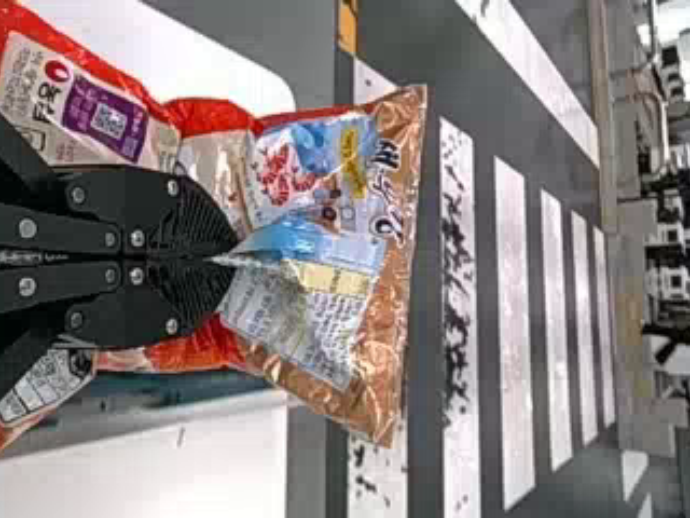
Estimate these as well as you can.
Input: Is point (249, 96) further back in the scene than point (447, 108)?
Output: nope
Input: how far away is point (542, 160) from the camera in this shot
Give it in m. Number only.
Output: 3.85
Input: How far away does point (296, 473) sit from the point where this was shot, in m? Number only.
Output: 1.56
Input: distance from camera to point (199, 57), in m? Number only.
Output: 0.52
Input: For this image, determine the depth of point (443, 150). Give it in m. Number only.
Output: 2.52
